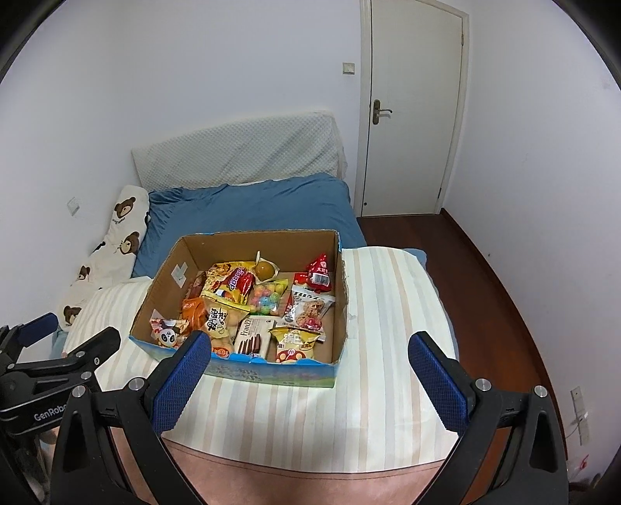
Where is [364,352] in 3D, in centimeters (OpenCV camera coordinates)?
(8.9, 14.1, 35.7)

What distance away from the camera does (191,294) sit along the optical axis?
17.04 inches

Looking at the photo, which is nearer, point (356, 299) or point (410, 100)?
point (356, 299)

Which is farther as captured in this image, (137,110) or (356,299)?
(137,110)

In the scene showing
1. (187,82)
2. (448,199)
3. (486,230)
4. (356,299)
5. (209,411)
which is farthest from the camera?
(448,199)

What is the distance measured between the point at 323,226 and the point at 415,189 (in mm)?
1143

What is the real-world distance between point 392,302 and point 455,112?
179.7 centimetres

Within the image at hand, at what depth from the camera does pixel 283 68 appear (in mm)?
1101

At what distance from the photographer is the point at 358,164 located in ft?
5.301

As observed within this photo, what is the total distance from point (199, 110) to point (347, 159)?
3.578 ft

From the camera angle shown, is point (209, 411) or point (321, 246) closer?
point (209, 411)

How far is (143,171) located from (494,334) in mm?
2610

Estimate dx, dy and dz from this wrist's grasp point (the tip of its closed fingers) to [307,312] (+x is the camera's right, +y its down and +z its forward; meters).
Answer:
(-0.002, 0.041, 0.249)

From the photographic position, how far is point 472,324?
1.184 meters

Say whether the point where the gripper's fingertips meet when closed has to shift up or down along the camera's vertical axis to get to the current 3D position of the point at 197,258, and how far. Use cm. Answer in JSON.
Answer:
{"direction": "up", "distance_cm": 4.9}

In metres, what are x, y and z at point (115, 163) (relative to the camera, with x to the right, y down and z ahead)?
(-1.263, -0.654, 1.083)

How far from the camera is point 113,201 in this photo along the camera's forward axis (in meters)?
1.106

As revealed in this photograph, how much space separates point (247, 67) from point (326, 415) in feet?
5.426

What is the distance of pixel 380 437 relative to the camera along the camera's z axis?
264 mm

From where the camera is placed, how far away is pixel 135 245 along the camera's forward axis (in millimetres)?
1029

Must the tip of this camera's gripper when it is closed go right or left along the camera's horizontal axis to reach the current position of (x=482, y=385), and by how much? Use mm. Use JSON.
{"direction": "right", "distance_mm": 62}

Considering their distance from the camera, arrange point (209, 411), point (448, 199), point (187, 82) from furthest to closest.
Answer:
1. point (448, 199)
2. point (187, 82)
3. point (209, 411)

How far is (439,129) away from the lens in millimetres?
1415

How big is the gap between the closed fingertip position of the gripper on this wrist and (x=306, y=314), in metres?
0.252

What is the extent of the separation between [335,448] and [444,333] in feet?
0.828

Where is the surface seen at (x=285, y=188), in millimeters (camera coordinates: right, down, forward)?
(-138, -449, 1396)

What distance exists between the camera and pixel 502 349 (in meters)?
1.028
